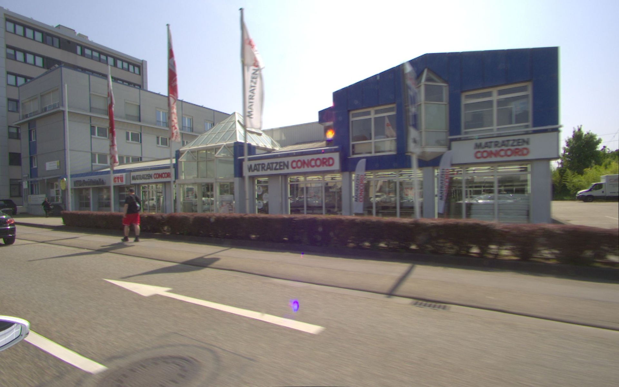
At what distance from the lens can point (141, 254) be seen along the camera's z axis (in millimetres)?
8593

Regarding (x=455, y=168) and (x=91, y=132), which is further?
(x=91, y=132)

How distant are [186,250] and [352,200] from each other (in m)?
9.25

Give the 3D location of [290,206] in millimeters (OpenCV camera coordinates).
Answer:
(-1384, 462, 22243)

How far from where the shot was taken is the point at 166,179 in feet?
74.4

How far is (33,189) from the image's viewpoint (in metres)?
35.5

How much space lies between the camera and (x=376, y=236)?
7.64 m

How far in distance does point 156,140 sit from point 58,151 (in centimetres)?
1008

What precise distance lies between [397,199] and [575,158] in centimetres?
4708

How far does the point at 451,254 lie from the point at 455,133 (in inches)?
321

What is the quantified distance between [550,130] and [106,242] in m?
16.4

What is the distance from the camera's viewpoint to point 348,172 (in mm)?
15945

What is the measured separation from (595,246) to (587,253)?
0.19 metres

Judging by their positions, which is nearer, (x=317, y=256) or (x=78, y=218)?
(x=317, y=256)

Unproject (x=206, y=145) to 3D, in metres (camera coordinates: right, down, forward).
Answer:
(-6.67, -3.36, 20.51)

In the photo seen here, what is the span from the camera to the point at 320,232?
332 inches

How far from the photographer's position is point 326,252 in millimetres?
8098

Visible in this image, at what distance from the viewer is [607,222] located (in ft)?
51.7

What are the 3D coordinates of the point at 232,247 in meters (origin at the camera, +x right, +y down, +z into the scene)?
(-2.30, 1.37, 9.40)

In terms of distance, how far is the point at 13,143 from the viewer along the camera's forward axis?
4079 cm

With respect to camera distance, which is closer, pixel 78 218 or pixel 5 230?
pixel 5 230

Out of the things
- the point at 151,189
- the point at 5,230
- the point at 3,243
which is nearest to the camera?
the point at 5,230

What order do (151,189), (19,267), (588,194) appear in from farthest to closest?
(588,194)
(151,189)
(19,267)
